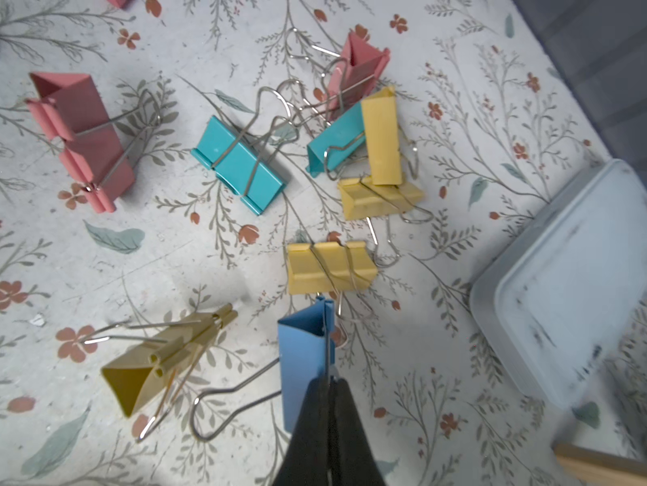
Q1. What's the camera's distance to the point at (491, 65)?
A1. 24.2 centimetres

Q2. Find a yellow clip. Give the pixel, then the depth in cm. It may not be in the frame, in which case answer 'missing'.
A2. (331, 267), 15.8 centimetres

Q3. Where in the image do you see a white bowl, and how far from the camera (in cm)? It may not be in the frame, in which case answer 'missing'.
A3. missing

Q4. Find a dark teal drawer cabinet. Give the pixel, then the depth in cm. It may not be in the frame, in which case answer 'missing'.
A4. missing

